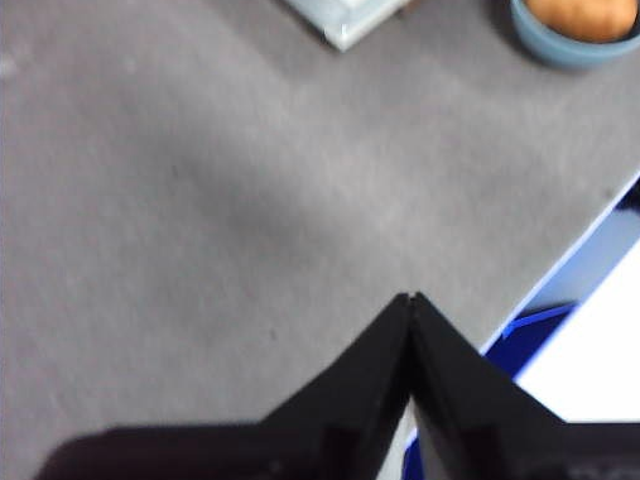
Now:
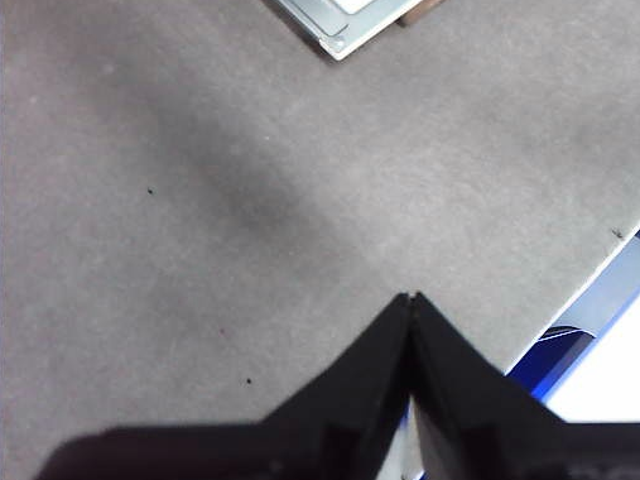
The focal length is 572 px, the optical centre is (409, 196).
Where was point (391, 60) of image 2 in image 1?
[390, 46]
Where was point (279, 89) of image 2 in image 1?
[288, 77]
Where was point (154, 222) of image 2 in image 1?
[178, 201]
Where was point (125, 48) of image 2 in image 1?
[145, 47]
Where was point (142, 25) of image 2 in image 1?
[159, 26]
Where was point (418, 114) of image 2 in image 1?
[417, 94]
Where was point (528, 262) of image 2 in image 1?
[525, 223]
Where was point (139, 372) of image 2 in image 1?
[169, 334]
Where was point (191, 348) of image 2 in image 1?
[216, 311]
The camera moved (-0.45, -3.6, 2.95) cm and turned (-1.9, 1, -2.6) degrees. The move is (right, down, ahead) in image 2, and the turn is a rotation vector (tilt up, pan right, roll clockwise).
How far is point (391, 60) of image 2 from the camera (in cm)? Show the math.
Match in image 1: (390, 46)
Lens distortion: small
Without the rotation = (390, 46) rotated by (1.9, -1, 2.6) degrees = (387, 25)
Parallax in y = 25 - 60 = -35 px
Pixels from centre = 25 - 196 = -171 px
Depth = (focal length * move down - pixels from centre * move ahead) / parallax = (572 * (-3.6) - (-171) * 2.95) / (-35) = (-2059.2 - (-504.45)) / (-35) = -1554.75 / (-35) = 44.4 cm
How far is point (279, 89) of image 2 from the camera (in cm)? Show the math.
Match in image 1: (288, 77)
Lens distortion: small
Without the rotation = (288, 77) rotated by (1.9, -1, 2.6) degrees = (283, 51)
Parallax in y = 51 - 89 = -38 px
Pixels from centre = 51 - 196 = -145 px
Depth = (focal length * move down - pixels from centre * move ahead) / parallax = (572 * (-3.6) - (-145) * 2.95) / (-38) = (-2059.2 - (-427.75)) / (-38) = -1631.45 / (-38) = 42.9 cm
